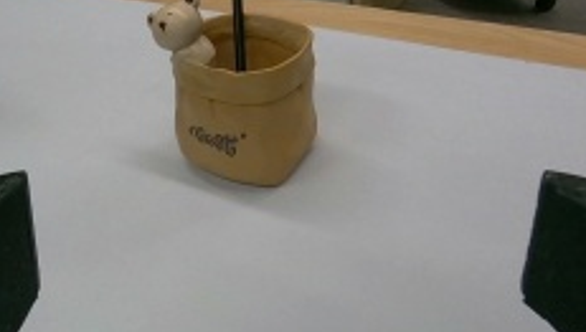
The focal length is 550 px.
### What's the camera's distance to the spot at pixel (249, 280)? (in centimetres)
It's roughly 26.7 cm from the lens.

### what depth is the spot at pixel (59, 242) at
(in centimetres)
29.1 cm, roughly.

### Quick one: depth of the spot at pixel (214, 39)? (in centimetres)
That's 32.5 cm.

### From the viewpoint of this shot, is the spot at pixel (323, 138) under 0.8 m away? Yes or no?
yes

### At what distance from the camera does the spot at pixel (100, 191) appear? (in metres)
Close to 0.324 m.

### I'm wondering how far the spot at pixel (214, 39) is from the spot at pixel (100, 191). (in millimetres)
Just about 115 mm.

